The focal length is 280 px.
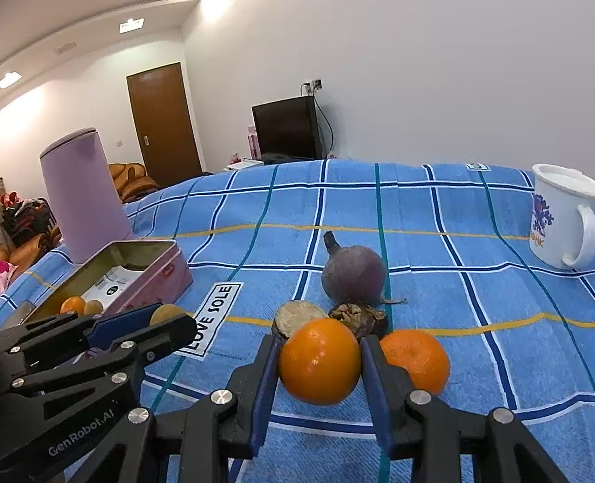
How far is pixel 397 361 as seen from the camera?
0.135m

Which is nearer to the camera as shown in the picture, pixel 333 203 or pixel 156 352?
pixel 156 352

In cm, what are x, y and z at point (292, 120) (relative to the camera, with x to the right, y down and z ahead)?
(-4.7, -85.3, 185.9)

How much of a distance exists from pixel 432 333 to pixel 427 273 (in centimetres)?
7.7

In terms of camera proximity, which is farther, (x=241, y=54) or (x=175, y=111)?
(x=175, y=111)

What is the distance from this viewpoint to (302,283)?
10.30 inches

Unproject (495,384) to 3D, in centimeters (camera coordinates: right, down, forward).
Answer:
(12.2, 8.6, 12.7)

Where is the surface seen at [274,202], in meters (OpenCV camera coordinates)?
(-0.033, -0.056, 0.402)

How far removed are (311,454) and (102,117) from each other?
15.384 ft

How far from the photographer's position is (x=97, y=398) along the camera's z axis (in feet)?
0.230

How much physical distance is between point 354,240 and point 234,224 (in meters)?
0.170

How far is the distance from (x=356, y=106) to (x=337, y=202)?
1.416m

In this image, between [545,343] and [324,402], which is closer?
[324,402]

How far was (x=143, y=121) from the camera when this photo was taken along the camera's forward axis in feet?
11.796

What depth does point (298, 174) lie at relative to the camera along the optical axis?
1.371 feet

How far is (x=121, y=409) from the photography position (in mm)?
77

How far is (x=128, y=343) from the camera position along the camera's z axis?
11.3 cm

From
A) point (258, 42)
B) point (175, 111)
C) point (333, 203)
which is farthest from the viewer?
point (175, 111)

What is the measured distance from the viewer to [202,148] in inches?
164.39

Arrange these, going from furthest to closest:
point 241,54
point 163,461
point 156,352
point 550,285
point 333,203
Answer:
point 241,54
point 333,203
point 550,285
point 156,352
point 163,461

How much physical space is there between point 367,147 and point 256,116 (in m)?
1.075

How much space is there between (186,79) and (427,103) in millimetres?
3984

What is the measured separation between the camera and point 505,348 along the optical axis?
14.6 centimetres
